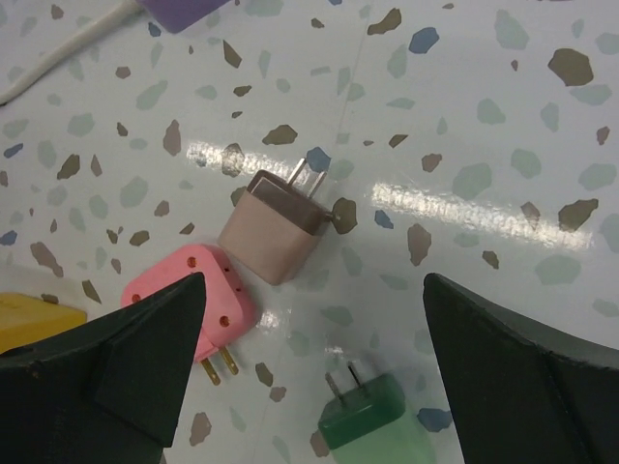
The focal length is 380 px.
Horizontally in the image, is the green plug at pixel (x=372, y=420) on the left or the right of the tan plug at pixel (x=273, y=229)?
right

To reach the green plug at pixel (x=372, y=420) in this image, which way should the tan plug at pixel (x=273, y=229) go vertically?
down

gripper goes 0.019 m forward, fingertips short of the tan plug at pixel (x=273, y=229)? Answer yes or no.
yes

